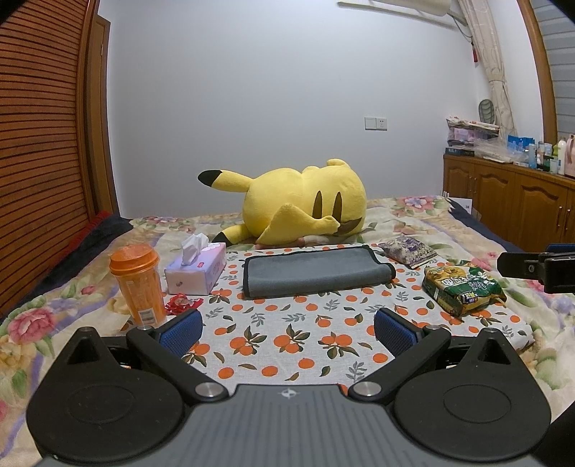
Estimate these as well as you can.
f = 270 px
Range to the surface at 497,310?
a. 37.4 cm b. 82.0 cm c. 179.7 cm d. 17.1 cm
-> a.
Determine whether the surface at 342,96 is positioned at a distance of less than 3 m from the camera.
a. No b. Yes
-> b.
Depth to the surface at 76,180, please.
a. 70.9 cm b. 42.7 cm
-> a.
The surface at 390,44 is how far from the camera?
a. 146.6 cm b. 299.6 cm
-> a.
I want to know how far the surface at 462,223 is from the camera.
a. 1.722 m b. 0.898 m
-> b.
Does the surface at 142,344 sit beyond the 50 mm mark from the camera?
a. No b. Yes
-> b.
